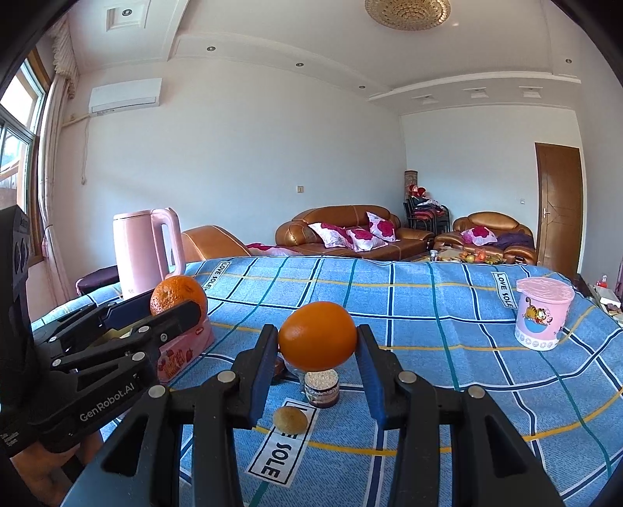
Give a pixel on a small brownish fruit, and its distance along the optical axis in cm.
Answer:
(290,419), 17.0 cm

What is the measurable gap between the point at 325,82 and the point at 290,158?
1.490 m

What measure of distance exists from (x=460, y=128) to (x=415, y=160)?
1.148 metres

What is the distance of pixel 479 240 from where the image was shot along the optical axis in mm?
2621

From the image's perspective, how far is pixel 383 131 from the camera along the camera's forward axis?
366.9cm

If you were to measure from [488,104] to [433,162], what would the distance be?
1.652 m

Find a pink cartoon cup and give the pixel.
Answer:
[543, 318]

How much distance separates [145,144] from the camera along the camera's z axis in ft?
5.515

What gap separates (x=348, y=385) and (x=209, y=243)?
124.8 cm

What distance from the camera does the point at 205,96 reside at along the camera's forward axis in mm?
1904

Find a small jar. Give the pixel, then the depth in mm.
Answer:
(321, 388), 198 mm

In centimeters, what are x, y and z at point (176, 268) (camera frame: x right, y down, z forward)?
(-30.3, 0.0, 46.5)

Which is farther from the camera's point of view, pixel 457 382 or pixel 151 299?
pixel 457 382

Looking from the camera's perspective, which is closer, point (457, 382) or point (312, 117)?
point (457, 382)

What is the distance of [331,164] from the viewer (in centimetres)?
311.6

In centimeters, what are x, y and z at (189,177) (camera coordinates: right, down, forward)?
(-126.3, -92.5, 206.2)

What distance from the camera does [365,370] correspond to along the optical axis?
3.58 inches

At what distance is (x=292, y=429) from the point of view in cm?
16.6

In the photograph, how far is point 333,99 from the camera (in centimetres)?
293.0

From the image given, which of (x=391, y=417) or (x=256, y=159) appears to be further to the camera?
(x=256, y=159)
